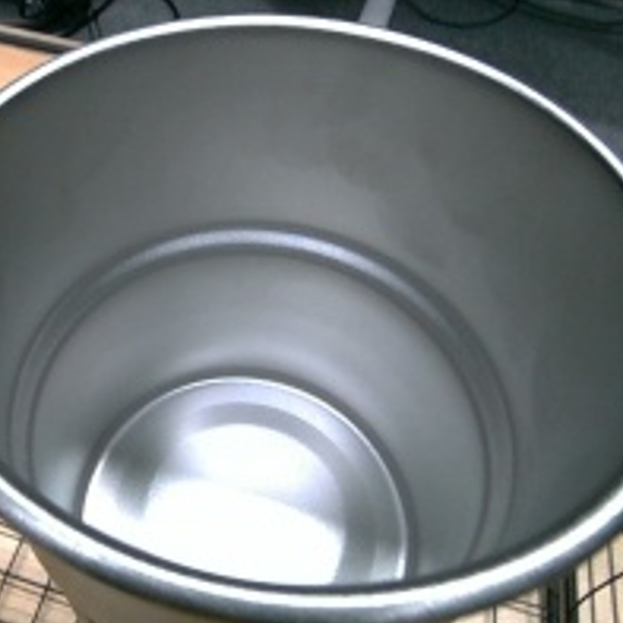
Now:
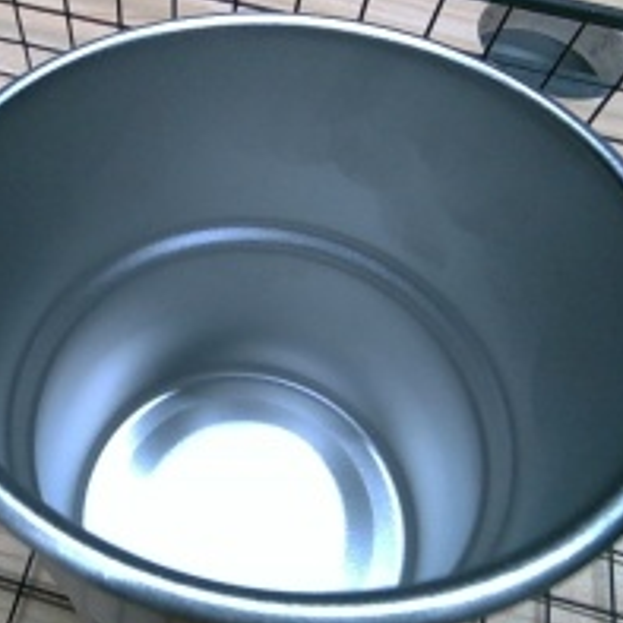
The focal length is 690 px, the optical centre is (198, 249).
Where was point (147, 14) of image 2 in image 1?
hidden
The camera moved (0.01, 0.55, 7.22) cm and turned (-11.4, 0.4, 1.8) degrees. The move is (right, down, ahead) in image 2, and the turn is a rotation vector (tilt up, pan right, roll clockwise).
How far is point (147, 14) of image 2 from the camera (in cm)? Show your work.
Same point in image 1: hidden, so can't triangulate
Depth by eye ≈ 22.5 cm
